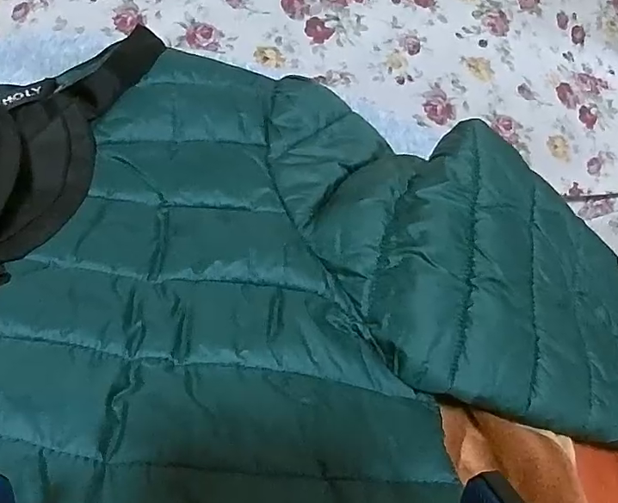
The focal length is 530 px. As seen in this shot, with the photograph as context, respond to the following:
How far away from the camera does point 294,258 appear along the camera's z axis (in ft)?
0.824

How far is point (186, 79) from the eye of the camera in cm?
32.6

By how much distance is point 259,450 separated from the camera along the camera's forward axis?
0.164 meters

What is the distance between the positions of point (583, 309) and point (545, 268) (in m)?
0.040

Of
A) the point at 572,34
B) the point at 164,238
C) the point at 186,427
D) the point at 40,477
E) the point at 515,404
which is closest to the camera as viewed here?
the point at 40,477

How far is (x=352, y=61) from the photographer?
41.1cm

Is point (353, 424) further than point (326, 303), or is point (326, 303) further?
point (326, 303)

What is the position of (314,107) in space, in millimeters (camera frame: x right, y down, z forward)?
(5, -92, 331)

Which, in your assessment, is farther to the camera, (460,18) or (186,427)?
(460,18)

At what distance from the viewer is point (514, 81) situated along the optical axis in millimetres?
433

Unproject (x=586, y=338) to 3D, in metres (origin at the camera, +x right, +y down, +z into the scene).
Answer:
(0.157, 0.043, 0.266)

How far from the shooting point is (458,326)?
0.230 m

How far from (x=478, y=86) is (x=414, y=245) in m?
0.247

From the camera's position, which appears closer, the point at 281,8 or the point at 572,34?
the point at 281,8

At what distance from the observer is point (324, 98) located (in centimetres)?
33.9

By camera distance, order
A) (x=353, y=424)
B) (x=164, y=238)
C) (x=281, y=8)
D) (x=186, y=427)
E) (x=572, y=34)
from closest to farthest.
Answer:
(x=186, y=427) < (x=353, y=424) < (x=164, y=238) < (x=281, y=8) < (x=572, y=34)

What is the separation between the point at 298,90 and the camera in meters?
0.336

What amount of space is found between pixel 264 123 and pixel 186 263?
11.8 centimetres

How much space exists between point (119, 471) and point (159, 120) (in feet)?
0.727

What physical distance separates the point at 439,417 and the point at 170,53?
281mm

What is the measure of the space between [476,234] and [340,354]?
99 millimetres

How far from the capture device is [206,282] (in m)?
0.230

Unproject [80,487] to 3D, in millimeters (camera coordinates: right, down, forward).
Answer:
(-66, 68, 133)
